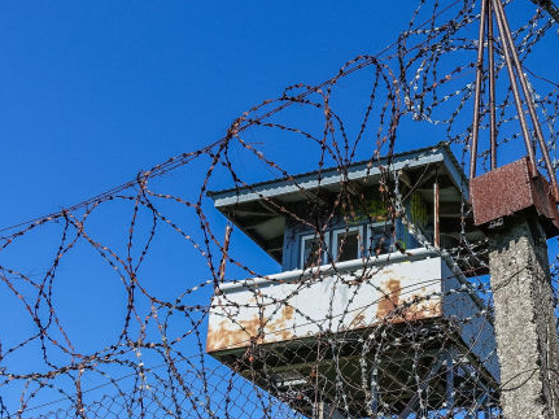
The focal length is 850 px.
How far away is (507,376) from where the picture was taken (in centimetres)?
252

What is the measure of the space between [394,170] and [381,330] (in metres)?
0.83

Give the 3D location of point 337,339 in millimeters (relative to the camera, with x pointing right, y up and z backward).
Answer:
(235, -522, -3405)

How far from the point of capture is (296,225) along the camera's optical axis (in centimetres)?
1160

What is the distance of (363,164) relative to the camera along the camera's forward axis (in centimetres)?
347

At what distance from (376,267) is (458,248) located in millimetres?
538

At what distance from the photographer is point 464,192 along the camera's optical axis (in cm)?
322

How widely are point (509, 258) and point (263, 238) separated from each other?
10.3m

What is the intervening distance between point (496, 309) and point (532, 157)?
0.52 metres

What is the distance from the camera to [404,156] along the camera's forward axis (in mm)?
7270

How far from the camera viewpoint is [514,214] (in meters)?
2.69

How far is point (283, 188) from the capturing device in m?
10.8

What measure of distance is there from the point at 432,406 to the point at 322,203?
13.9ft

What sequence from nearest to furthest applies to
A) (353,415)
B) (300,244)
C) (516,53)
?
(516,53) → (353,415) → (300,244)

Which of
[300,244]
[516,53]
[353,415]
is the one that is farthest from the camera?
[300,244]

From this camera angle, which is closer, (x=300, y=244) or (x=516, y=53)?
(x=516, y=53)

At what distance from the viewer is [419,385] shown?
370cm

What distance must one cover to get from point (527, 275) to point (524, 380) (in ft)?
1.14

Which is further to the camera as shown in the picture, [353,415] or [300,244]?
[300,244]

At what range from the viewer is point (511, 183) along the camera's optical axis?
273 centimetres

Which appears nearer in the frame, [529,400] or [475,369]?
[529,400]

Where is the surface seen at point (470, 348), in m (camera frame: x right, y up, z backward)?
(0.75, -0.54, -3.24)

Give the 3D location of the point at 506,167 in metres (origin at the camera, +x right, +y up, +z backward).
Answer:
(0.75, 0.14, -2.77)
